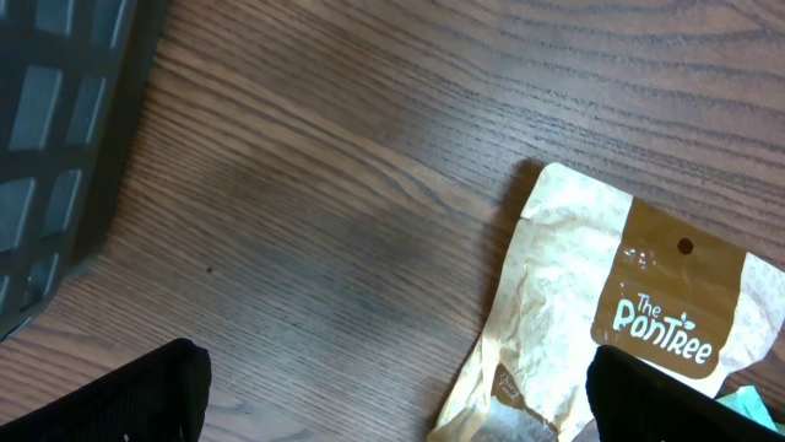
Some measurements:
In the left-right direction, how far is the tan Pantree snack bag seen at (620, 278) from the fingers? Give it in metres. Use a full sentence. Measured sideways from the fingers, the position of the tan Pantree snack bag is 0.10 m to the right.
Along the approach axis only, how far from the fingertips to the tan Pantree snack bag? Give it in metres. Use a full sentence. The forward offset of the tan Pantree snack bag from the gripper's fingertips along the tool axis is 0.07 m.
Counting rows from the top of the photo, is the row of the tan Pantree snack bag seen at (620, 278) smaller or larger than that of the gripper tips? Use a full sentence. The row number is smaller for the tan Pantree snack bag seen at (620, 278).
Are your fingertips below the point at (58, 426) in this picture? No.
